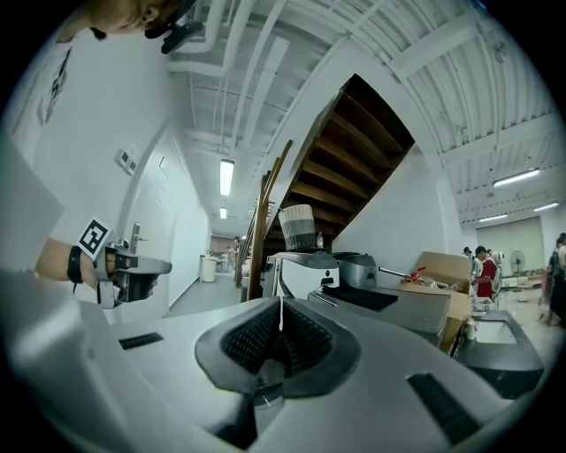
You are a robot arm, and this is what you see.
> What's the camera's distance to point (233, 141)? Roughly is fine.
Approximately 1.3 meters
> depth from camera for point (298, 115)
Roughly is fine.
Approximately 1.1 meters
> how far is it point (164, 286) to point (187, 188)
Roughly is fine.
Approximately 1.5 meters
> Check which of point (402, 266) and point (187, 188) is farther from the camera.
Point (187, 188)
